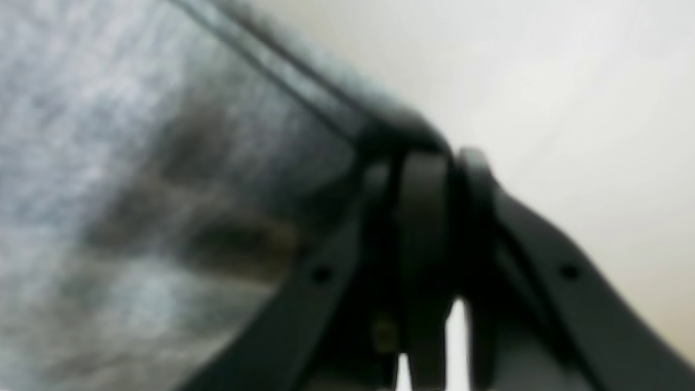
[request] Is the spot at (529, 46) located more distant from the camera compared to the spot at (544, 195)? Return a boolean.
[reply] false
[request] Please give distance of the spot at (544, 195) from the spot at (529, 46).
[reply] 228 millimetres
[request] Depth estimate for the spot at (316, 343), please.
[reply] 73 millimetres
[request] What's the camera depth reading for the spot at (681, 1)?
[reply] 483 millimetres
